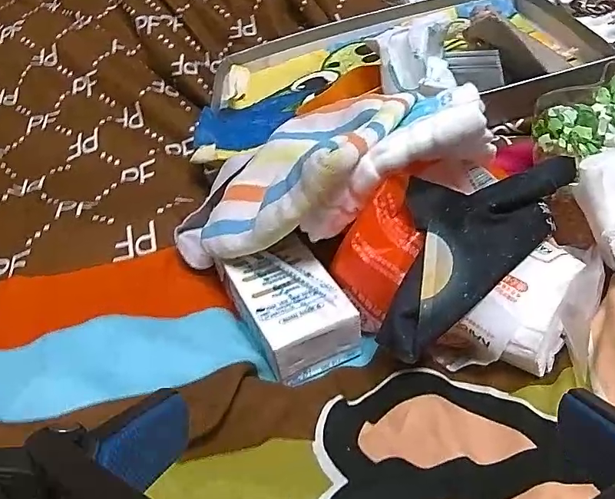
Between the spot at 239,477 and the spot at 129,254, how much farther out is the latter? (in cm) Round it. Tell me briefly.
Roughly 17 cm.
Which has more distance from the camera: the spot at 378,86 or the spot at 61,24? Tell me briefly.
The spot at 61,24, by depth.
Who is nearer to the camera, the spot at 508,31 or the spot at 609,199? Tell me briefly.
Pretty sure it's the spot at 609,199.
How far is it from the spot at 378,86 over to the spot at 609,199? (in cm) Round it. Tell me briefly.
I'd say 23 cm.
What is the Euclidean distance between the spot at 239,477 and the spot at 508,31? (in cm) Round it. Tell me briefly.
Straight line: 38 cm.
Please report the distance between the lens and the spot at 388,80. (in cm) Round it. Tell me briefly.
About 45 cm from the camera.
